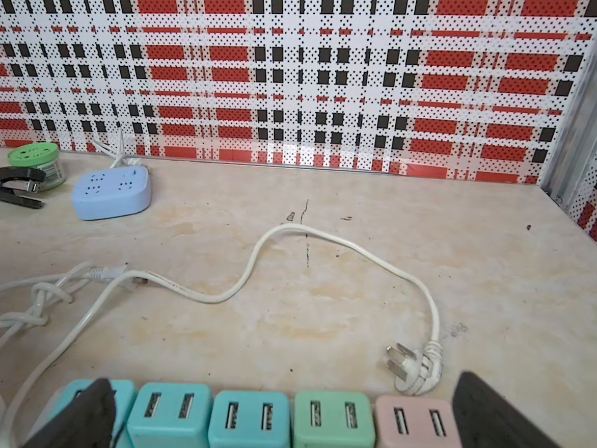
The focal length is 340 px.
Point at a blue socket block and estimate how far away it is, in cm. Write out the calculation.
Position in the image: (251, 415)
Opposite edges: (208, 437), (290, 437)
Apparent span = 290 - 208 = 82 px
Real span: about 4.0 cm
Depth = focal length * real span / apparent span = 340 * 4.0 / 82 = 16.6 cm
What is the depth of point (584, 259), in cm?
39.3
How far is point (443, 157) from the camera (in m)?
0.60
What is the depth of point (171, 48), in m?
0.60
